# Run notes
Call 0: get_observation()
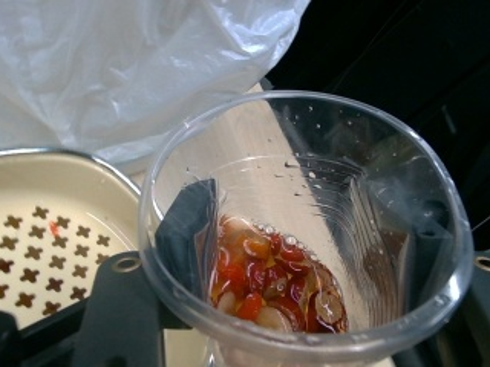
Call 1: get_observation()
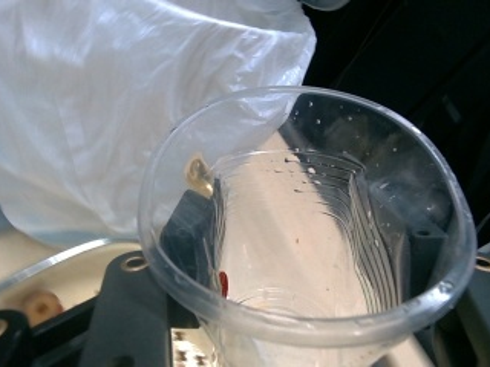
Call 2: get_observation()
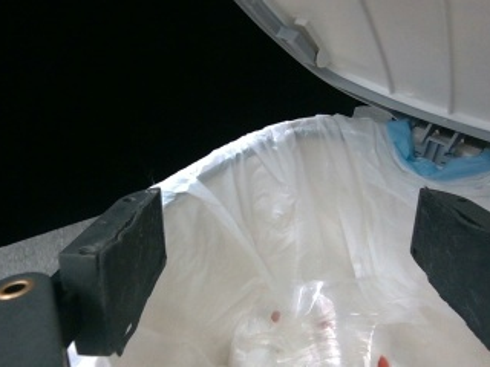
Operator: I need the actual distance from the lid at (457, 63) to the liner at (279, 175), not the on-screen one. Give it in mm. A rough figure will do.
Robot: 122 millimetres
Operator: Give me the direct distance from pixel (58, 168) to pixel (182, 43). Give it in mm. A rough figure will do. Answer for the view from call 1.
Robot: 103 millimetres
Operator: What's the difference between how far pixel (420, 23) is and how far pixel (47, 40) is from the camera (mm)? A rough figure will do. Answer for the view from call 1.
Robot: 1151 millimetres
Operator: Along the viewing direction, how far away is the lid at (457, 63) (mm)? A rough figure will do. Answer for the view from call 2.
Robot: 130 millimetres
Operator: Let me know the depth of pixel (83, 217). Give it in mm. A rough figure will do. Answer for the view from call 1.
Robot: 236 millimetres
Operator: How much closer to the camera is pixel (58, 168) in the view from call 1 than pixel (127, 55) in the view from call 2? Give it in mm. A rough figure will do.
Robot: 684 millimetres
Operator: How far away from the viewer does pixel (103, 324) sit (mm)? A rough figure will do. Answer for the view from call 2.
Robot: 68 millimetres
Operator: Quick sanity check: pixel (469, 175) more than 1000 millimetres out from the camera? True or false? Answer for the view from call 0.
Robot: True
